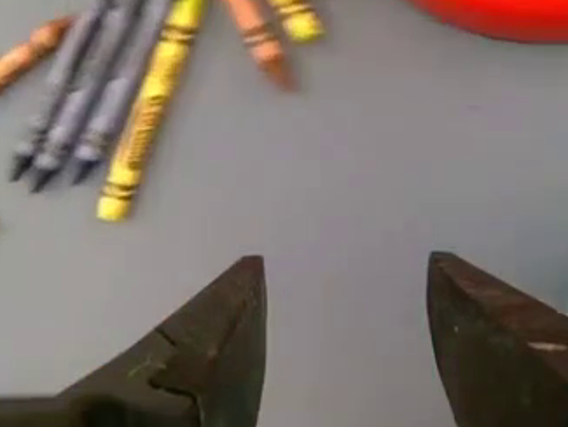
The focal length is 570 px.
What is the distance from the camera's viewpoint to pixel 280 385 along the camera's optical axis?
8.05 inches

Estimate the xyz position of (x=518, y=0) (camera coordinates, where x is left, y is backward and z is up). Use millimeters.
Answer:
(-65, -156, 59)

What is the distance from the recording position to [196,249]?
0.687ft

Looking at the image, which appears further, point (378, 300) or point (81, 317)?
point (81, 317)

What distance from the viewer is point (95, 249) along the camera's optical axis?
0.722 ft

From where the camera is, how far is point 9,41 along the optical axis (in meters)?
0.224

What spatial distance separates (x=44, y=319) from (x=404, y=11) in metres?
0.178

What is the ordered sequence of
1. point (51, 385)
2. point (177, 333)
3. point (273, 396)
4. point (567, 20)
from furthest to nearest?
point (51, 385), point (273, 396), point (567, 20), point (177, 333)

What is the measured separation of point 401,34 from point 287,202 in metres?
0.068

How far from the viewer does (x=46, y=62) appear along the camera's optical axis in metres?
0.220

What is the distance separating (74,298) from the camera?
0.223m

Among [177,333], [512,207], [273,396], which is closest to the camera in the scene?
[177,333]

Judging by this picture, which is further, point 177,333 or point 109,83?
point 109,83

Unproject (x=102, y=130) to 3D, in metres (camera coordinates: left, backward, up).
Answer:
(0.067, -0.210, 0.031)

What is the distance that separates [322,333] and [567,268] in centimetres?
8.2

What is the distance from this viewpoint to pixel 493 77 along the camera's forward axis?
180 millimetres

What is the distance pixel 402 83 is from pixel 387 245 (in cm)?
5.4

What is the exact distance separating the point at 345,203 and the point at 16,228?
0.132 metres

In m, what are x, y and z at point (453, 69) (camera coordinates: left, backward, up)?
(-0.055, -0.183, 0.047)

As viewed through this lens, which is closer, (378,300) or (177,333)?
(177,333)

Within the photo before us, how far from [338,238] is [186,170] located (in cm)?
6.1

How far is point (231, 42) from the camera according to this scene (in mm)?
201

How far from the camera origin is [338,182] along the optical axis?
7.68 inches
